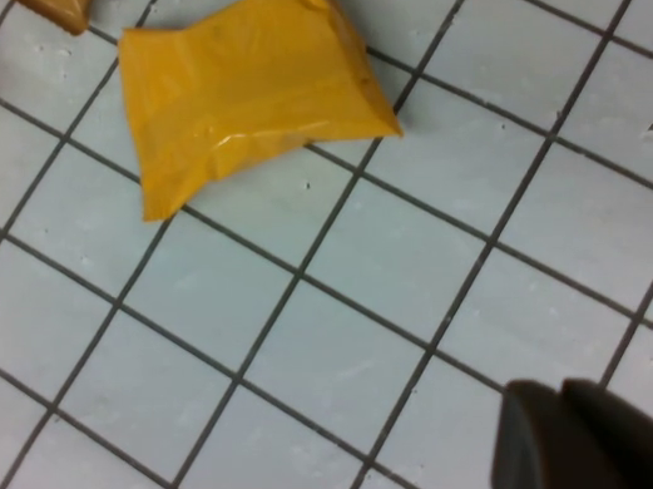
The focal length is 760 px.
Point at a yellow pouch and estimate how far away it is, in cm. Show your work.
Position in the image: (267, 78)
Edge pixels: (130, 123), (361, 41)
Size in pixels = sqrt((361 - 130)^2 + (123 - 41)^2) = 245 px
Actual size: about 8.3 cm
Depth = focal length * actual size / size in pixels = 760 * 8.3 / 245 = 25.7 cm
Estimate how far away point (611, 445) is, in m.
0.09
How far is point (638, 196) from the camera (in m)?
0.25
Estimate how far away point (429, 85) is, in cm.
26.2
